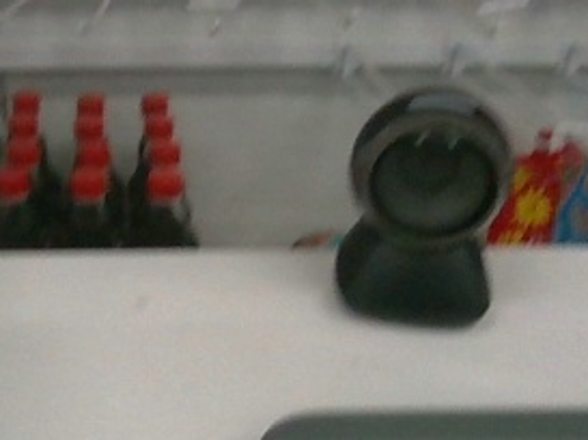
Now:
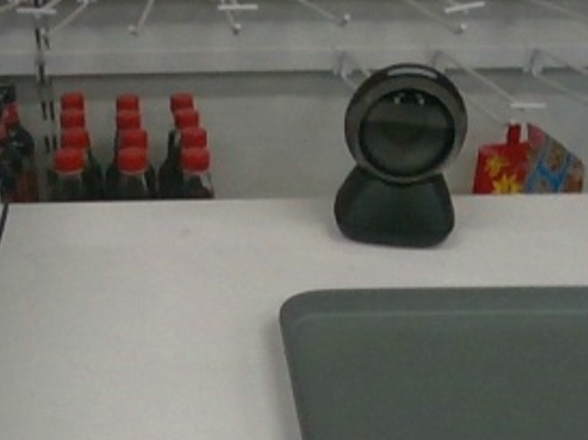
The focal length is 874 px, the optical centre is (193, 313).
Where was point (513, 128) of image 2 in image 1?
[541, 135]
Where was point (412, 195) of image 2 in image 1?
[437, 260]
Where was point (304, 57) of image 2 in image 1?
[300, 50]
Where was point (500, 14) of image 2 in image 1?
[532, 0]
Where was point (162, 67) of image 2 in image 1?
[133, 61]
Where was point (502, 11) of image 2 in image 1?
out of view
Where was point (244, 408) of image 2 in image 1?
out of view
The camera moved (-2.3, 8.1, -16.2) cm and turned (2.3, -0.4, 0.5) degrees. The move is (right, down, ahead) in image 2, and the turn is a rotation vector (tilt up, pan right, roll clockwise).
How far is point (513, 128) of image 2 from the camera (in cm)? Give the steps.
Match in image 1: (541, 135)
Lens distortion: small
With the camera's turn undone = (541, 135) rotated by (-2.3, 0.4, -0.5) degrees = (544, 168)
Disparity in y = 168 − 128 = 40 px
Pixels from centre = 168 − 313 = -145 px
Depth = (focal length × move down − pixels from centre × move ahead) / disparity = (874 × 8.1 − (-145) × (-16.2)) / 40 = (7079.4 − 2349) / 40 = 4730.4 / 40 = 118.3 cm
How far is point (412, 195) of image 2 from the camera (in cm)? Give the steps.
Match in image 1: (437, 260)
Lens distortion: small
With the camera's turn undone = (437, 260) rotated by (-2.3, 0.4, -0.5) degrees = (443, 293)
Disparity in y = 293 − 195 = 98 px
Pixels from centre = 293 − 313 = -20 px
Depth = (focal length × move down − pixels from centre × move ahead) / disparity = (874 × 8.1 − (-20) × (-16.2)) / 98 = (7079.4 − 324) / 98 = 6755.4 / 98 = 68.9 cm
